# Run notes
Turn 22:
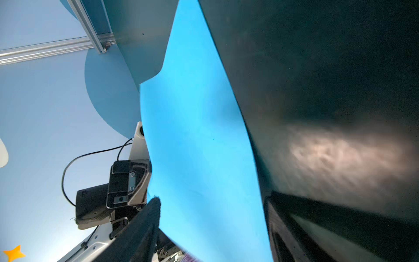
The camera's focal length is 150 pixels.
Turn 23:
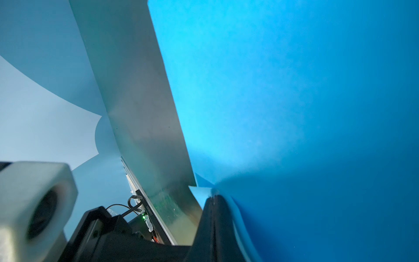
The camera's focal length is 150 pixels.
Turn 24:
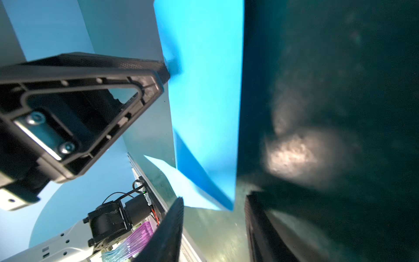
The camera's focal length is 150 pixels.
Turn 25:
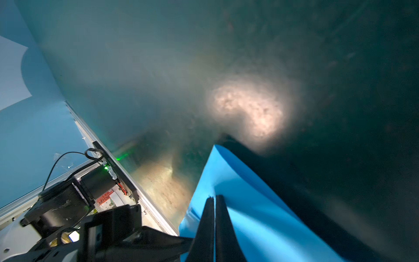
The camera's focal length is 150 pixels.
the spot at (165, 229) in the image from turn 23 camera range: 293 mm
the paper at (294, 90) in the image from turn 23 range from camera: 43 mm
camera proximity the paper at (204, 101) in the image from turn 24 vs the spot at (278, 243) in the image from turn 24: The spot at (278, 243) in the image from turn 24
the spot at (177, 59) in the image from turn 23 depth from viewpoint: 78 mm
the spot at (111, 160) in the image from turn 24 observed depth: 619 mm
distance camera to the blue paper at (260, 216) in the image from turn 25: 79 mm
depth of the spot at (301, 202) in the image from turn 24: 67 mm
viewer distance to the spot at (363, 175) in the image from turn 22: 44 mm
